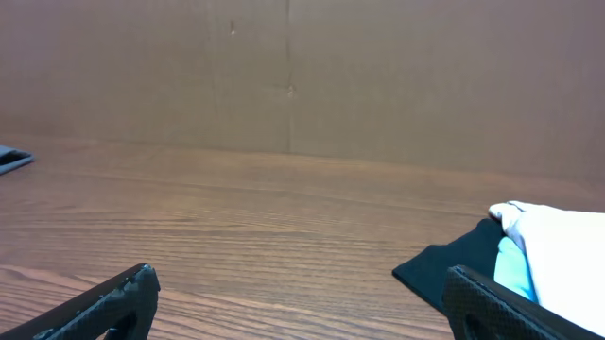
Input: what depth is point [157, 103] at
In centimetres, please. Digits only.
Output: 63.2
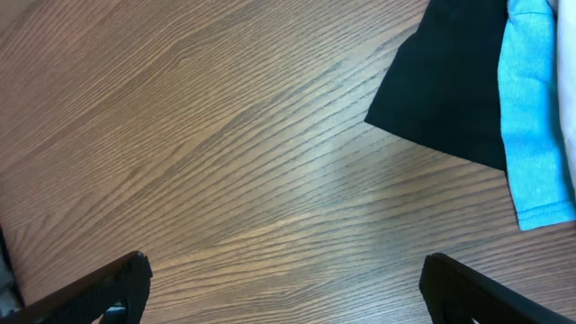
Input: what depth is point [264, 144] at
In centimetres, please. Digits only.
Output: 30.1
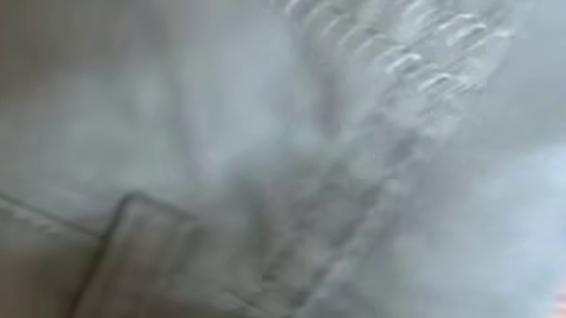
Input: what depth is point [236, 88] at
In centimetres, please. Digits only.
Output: 9.7
